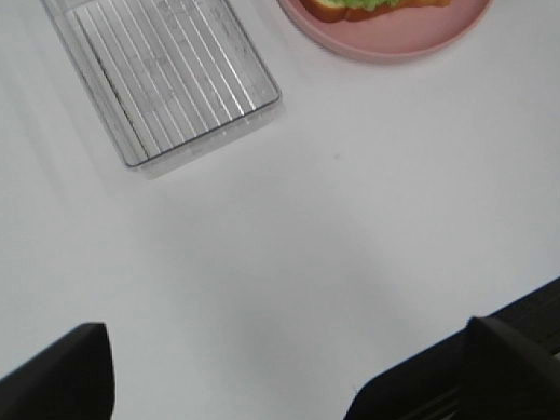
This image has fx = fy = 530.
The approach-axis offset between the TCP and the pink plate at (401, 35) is 40.0 cm.
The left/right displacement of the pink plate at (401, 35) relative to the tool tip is 10.9 cm to the right.
